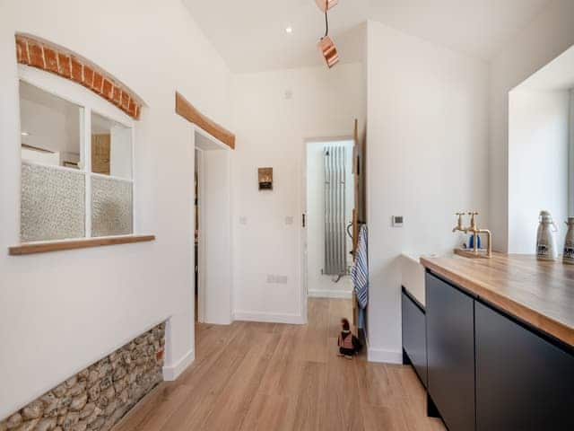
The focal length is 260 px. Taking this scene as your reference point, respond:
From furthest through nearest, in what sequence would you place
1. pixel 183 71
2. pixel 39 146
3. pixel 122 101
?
pixel 183 71
pixel 122 101
pixel 39 146

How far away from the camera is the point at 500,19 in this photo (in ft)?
6.11

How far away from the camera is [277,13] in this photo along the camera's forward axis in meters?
2.29

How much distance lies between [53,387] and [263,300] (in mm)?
2213

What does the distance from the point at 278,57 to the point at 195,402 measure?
3280mm

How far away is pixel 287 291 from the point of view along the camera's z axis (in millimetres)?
3217

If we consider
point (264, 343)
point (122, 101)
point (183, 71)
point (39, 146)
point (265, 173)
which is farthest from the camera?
point (265, 173)

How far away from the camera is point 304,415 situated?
1.69 m

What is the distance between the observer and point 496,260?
5.42 ft

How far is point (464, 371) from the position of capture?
120 centimetres

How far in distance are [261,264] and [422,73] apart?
2572 mm

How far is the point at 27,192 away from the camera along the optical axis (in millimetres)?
1146

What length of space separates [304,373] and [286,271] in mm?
1242

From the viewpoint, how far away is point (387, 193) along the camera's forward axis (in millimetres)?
2338

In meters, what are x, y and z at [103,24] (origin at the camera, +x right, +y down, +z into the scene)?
(-1.01, -1.04, 1.45)

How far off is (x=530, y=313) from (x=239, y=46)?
3.11 metres

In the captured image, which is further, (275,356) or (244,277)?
(244,277)

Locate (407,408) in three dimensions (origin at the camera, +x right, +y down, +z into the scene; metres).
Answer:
(0.80, 1.27, 1.76)

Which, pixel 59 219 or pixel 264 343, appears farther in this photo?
pixel 264 343

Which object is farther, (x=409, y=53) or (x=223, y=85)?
(x=223, y=85)

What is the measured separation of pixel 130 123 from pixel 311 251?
325cm

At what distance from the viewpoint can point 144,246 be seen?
1.80m

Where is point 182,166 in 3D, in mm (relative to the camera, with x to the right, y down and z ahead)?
(-888, -415, 2252)
